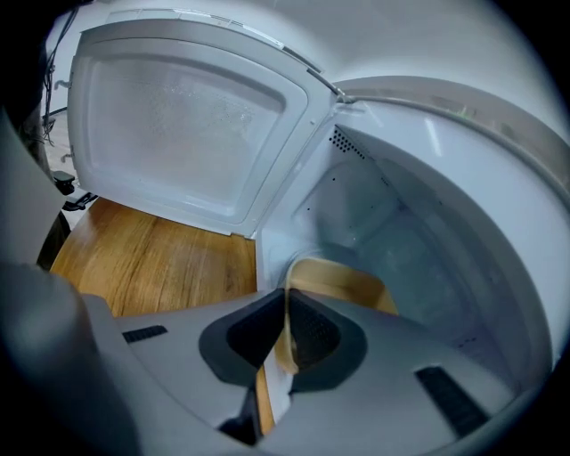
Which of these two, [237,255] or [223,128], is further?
[237,255]

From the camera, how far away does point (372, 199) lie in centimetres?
23.5

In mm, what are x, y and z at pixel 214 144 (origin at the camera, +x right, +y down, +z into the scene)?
(-81, -92, 128)

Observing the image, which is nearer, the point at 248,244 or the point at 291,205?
the point at 291,205

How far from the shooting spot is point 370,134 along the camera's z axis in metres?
0.079

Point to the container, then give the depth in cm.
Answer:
[352,282], 16.0 cm

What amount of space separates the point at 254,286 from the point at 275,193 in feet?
0.460

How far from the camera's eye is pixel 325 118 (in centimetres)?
11.8

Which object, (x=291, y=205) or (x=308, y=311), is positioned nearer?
(x=308, y=311)

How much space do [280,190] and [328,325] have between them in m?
0.156

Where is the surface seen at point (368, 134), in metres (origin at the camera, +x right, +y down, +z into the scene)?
(0.063, -0.070, 0.082)

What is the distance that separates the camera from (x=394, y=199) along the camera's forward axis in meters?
0.233

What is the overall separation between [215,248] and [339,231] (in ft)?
0.812

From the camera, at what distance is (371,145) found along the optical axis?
0.098 meters

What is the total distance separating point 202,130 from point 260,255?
0.173m

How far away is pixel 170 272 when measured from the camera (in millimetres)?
142

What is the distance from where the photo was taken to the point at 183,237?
0.594ft

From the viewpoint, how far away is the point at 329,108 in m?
0.110
